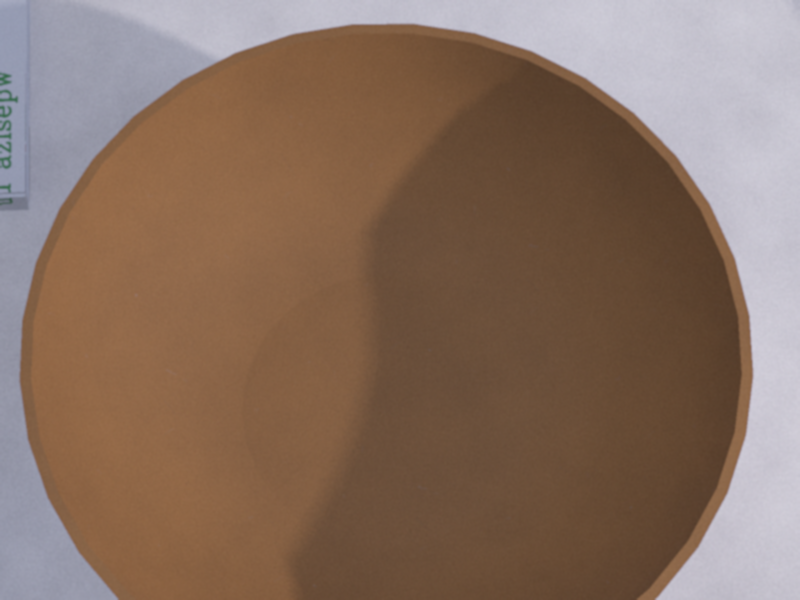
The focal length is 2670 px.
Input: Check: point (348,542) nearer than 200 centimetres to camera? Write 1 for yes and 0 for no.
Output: 1
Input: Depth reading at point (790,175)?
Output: 75.5 centimetres, roughly.
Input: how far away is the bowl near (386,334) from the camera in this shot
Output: The camera is 73.1 centimetres from the bowl near (386,334).
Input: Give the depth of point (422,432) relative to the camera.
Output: I'd say 72.0 centimetres.
